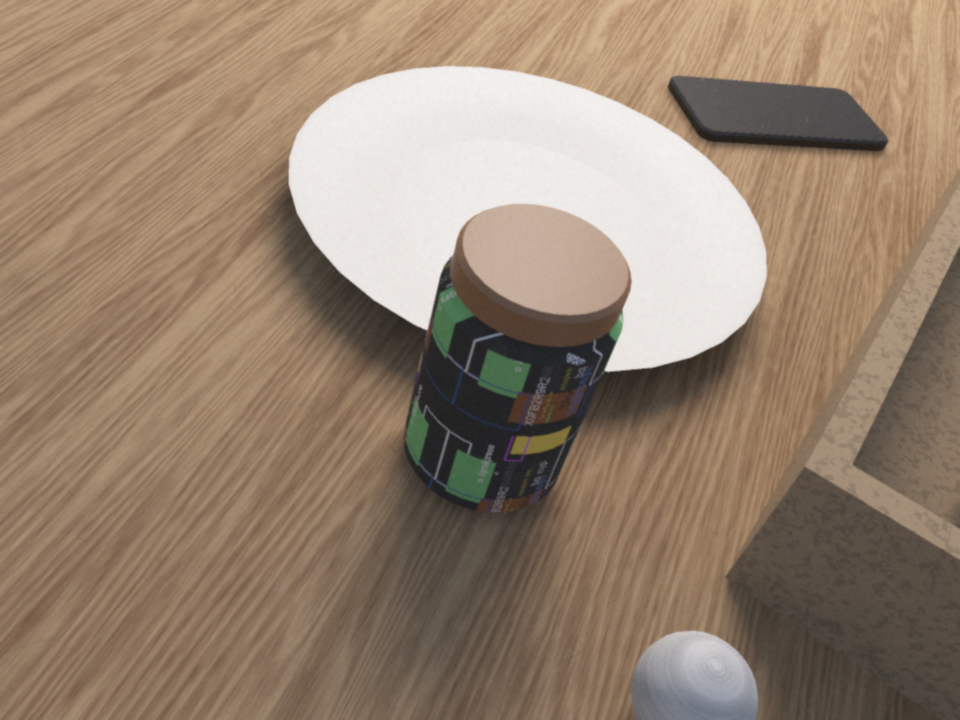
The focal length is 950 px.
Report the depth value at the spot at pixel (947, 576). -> About 33.1 cm
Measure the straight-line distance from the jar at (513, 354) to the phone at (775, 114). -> About 44.0 cm
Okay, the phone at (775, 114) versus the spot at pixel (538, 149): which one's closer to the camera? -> The spot at pixel (538, 149)
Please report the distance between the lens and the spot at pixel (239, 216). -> About 48.9 cm
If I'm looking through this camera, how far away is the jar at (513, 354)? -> About 32.3 cm
